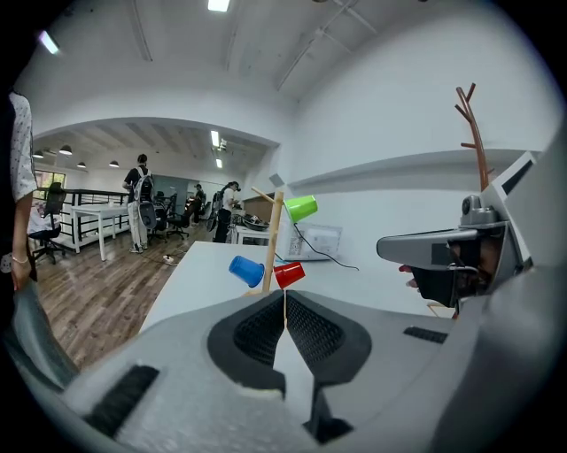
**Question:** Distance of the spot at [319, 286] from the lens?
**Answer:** Somewhere near 21.4 in.

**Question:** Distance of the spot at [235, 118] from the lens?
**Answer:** Somewhere near 63.8 in.

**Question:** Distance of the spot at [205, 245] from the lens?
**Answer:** Somewhere near 32.1 in.

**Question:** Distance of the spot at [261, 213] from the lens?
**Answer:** Somewhere near 147.3 in.

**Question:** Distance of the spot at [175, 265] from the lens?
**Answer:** Somewhere near 67.7 in.

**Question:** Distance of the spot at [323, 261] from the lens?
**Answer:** Somewhere near 35.8 in.

